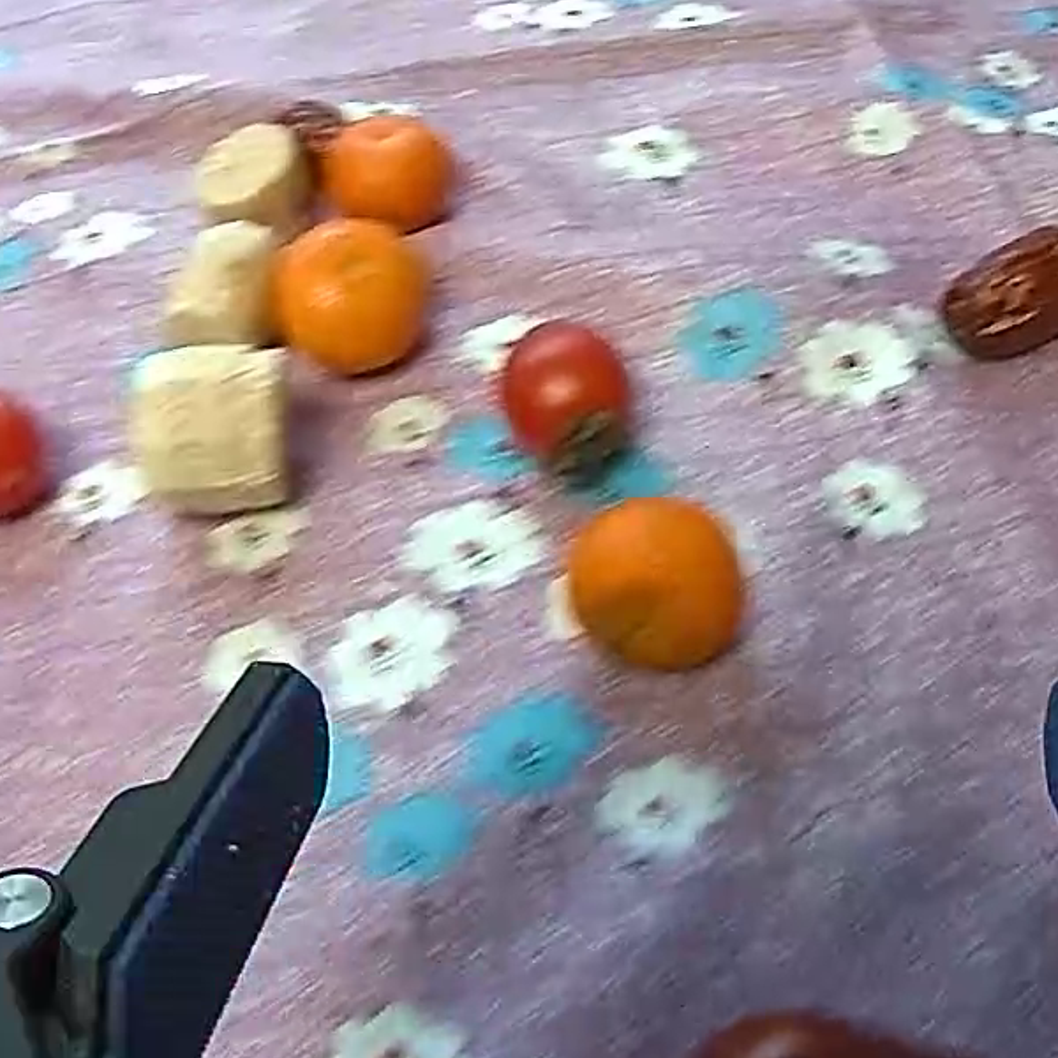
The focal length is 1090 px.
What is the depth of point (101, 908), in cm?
7.0
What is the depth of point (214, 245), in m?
0.241
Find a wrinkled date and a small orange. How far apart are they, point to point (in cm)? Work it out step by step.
Wrinkled date: at (1025, 290), depth ≈ 24.8 cm
Small orange: at (653, 568), depth ≈ 19.0 cm
Offset across the image ≈ 10.2 cm
Depth offset = 24.8 − 19.0 = 5.8 cm
Total distance = √(offset across the image² + depth offset²) = √(10.2² + 5.8²) = 11.7 cm
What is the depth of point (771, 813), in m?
0.181
